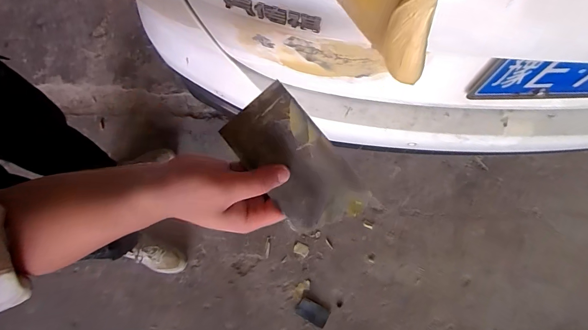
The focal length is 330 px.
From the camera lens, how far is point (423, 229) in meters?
1.30

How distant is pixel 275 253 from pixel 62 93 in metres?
1.11

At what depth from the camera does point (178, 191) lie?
11.02 inches

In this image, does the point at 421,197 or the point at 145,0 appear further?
the point at 421,197

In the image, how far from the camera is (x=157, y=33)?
64.4cm

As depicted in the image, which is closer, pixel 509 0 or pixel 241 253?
pixel 509 0

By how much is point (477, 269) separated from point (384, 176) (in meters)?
0.56

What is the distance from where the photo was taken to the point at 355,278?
1.26 meters

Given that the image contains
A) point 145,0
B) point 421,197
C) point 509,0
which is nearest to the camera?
point 509,0

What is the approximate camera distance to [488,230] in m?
1.49

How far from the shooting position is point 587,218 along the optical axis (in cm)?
144.3

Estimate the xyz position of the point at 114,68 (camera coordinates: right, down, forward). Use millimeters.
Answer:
(-756, -407, 1402)

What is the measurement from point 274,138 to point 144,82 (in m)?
1.29

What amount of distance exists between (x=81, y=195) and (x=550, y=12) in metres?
0.51

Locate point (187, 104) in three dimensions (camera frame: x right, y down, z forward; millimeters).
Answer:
(-441, -251, 1386)

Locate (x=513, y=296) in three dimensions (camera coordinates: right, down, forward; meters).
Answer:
(0.875, 0.526, 1.328)

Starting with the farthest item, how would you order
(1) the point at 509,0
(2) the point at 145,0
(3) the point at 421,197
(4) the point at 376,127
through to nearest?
(3) the point at 421,197 > (4) the point at 376,127 > (2) the point at 145,0 > (1) the point at 509,0

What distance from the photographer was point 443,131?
0.65 metres

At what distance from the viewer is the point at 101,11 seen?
56.95 inches

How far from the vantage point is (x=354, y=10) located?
0.638 ft

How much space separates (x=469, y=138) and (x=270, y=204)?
52.7 cm

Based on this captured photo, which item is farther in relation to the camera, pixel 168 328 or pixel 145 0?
pixel 168 328

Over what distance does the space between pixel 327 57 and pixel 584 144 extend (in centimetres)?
59.4
